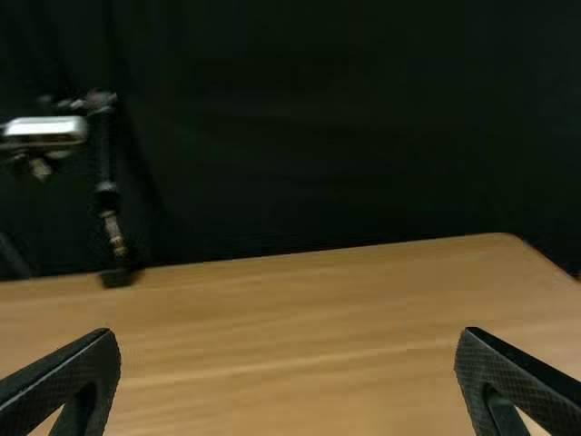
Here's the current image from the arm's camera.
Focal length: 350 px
the spot at pixel column 318, row 62 camera range: 57.5cm.
distance camera to the spot at pixel column 159, row 223: 67.7cm.
the spot at pixel column 507, row 96 distance from viewpoint: 61.6cm.
depth order the spot at pixel column 477, row 409 vs the spot at pixel column 57, row 201 - farther: The spot at pixel column 57, row 201.
